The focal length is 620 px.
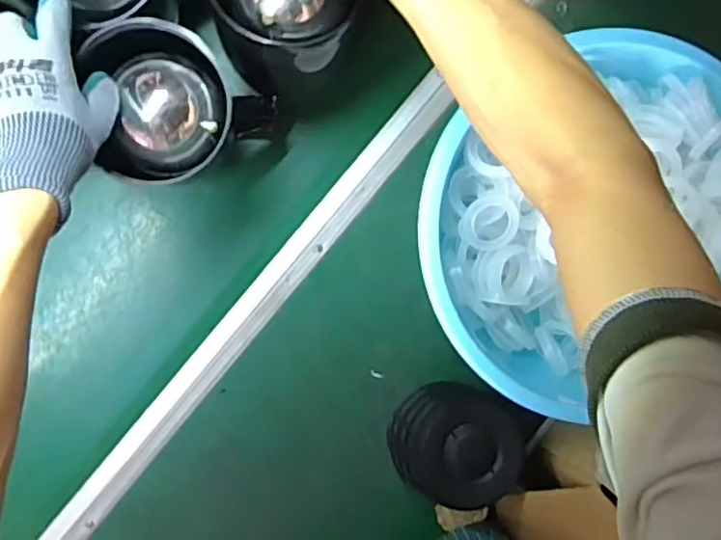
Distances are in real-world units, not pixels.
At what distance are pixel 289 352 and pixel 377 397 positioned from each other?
0.115 m

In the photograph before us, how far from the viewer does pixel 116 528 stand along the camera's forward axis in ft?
2.277

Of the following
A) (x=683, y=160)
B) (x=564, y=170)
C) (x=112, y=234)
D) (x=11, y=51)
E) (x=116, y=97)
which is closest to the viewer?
(x=564, y=170)

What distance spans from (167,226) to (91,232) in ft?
0.260

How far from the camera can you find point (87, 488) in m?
0.692

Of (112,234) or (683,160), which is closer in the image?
(683,160)

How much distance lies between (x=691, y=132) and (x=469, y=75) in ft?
1.070

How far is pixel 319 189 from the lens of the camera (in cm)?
72.0

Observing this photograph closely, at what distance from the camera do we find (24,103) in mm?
417

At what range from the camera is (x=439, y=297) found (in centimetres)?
57.7

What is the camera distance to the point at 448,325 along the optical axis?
1.903 ft

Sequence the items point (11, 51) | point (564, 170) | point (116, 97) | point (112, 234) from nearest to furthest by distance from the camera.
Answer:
point (564, 170) → point (11, 51) → point (116, 97) → point (112, 234)

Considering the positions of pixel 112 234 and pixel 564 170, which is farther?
pixel 112 234

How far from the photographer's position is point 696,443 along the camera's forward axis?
0.749 ft

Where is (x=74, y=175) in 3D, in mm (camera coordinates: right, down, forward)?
(-194, -64, 424)

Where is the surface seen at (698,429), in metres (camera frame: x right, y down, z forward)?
(0.124, 0.059, 0.229)

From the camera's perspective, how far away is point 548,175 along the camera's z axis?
34.0cm

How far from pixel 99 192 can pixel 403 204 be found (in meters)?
0.328

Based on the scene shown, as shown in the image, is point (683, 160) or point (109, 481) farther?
point (109, 481)

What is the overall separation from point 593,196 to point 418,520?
523 mm

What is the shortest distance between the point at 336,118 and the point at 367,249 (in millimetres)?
148

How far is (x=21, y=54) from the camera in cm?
42.9

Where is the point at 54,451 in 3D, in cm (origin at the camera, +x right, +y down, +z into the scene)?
(-34.0, 20.2, 69.3)
